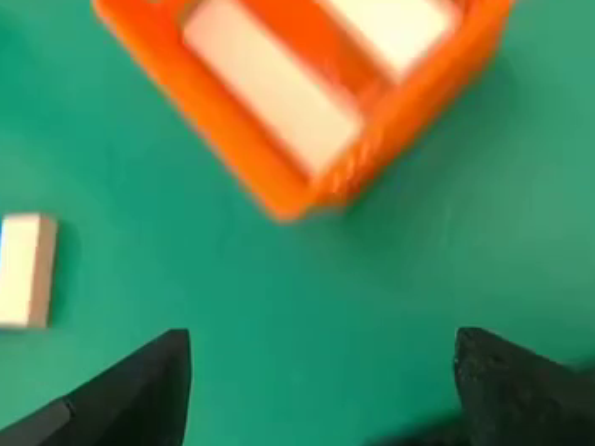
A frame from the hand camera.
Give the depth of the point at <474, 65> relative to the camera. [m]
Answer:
Around 0.214 m.
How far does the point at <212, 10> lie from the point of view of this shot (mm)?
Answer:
267 mm or so.
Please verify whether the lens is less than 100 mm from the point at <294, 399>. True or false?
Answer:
false
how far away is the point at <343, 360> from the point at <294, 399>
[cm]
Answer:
That's roughly 2.7 cm.
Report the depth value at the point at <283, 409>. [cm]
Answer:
22.6 cm, roughly.
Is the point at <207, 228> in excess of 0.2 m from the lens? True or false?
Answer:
true
